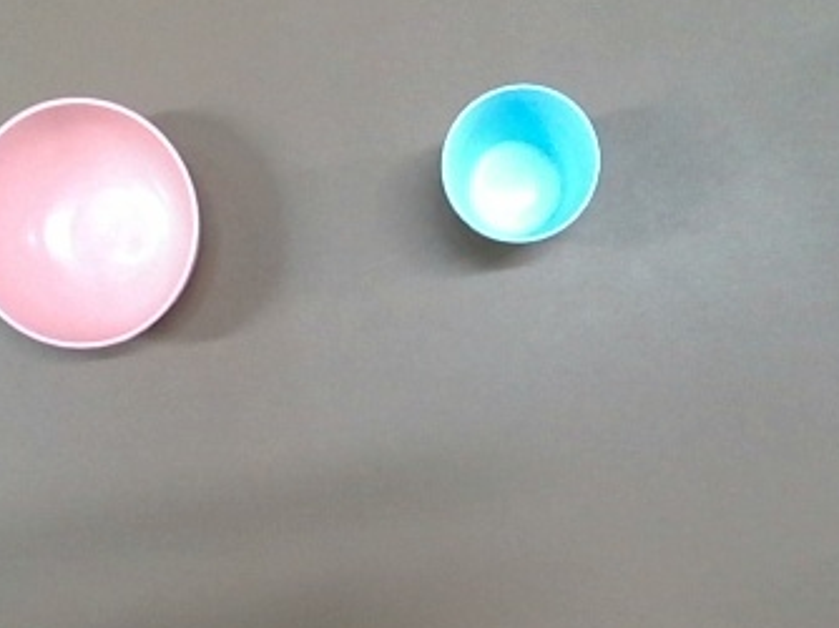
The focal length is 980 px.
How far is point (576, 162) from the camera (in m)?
0.512
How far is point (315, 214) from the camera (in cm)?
56.4
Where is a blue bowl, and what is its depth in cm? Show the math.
Position in the image: (521, 157)
Edges: (443, 164), (599, 164)
Apparent size = 599 - 443 = 156 px
Real size: about 8.1 cm
Distance = focal length * real size / apparent size = 980 * 8.1 / 156 = 50.9 cm
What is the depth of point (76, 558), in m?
0.599
